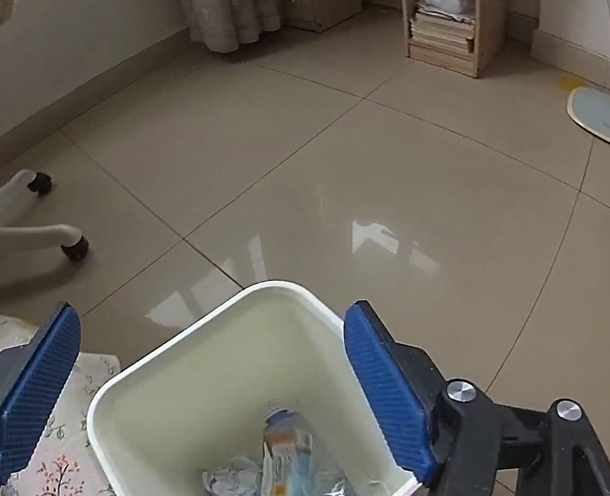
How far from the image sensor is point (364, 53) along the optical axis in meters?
1.184

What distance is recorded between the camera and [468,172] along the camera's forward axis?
81.1cm

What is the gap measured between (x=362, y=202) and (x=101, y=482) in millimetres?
653

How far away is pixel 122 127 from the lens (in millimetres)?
1066

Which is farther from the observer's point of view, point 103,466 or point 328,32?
point 328,32

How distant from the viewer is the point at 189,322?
2.146 feet

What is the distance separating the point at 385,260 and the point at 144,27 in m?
1.129

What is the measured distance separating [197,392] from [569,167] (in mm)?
862

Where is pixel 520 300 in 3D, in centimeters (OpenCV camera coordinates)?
(36.0, 9.3, 61.5)

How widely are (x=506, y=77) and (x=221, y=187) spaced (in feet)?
2.861

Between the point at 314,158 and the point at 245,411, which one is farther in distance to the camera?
the point at 314,158

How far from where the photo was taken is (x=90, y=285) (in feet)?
2.343

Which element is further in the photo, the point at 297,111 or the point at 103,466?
the point at 297,111

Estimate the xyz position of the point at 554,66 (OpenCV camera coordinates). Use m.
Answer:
(0.828, -0.527, 1.050)

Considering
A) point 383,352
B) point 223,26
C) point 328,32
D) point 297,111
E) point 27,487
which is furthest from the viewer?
point 328,32

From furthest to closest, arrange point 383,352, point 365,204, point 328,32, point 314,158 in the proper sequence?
1. point 328,32
2. point 314,158
3. point 365,204
4. point 383,352

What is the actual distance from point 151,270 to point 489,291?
59.7cm

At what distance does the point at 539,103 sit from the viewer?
93.5 centimetres

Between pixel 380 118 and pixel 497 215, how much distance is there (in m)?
0.385

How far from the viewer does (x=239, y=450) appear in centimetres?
43.7

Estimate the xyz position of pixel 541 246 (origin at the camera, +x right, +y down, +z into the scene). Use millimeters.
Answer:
(439, 10, 670)

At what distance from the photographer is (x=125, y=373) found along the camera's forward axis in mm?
315

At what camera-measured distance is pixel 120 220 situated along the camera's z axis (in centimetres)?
81.8
